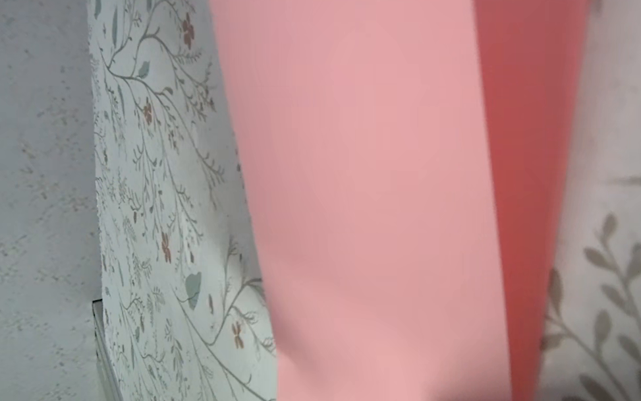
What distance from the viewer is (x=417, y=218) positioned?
3.63 inches

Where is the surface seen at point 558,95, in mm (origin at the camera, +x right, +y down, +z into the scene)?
(37, -16, 63)

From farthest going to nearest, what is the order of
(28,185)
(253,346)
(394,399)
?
(28,185)
(253,346)
(394,399)

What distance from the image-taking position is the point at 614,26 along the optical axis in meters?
0.06

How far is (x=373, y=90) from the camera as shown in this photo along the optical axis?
0.10m

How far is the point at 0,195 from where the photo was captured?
21.41 inches

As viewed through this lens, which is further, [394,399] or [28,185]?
[28,185]

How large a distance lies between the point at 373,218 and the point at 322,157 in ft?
0.08

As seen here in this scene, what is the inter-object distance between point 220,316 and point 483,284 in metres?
0.17

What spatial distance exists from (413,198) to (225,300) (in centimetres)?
14.1

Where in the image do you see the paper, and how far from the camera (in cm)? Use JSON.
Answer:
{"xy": [368, 141], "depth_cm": 10.0}

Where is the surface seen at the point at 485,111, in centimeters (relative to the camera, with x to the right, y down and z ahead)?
(2.9, -1.5, 7.5)

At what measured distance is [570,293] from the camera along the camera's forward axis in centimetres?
6.5

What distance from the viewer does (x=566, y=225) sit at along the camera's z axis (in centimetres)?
6.5

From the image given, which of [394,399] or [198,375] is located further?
[198,375]

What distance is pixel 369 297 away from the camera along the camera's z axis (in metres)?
0.11

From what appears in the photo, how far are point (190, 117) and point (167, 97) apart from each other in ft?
0.12

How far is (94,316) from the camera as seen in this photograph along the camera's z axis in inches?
24.92
